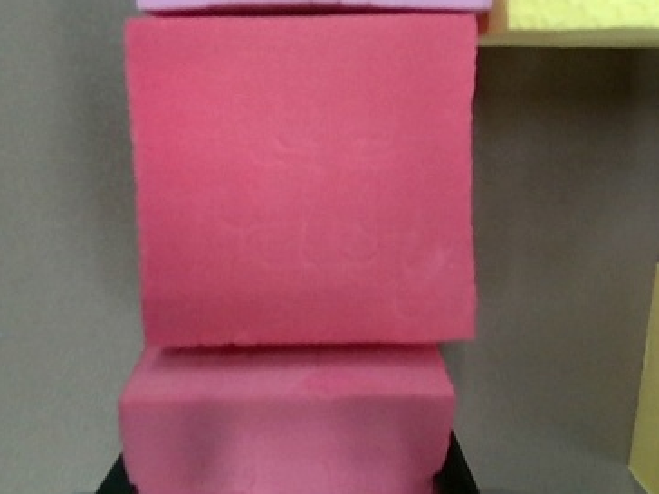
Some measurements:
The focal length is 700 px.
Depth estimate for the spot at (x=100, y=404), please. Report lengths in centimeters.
~19.9cm
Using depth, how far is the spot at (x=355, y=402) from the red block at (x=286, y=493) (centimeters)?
~2.2cm
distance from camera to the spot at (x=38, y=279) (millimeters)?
~190mm
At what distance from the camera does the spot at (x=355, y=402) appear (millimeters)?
~128mm
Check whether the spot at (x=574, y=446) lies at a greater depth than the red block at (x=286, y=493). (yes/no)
Yes
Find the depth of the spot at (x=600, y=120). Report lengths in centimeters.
~18.3cm
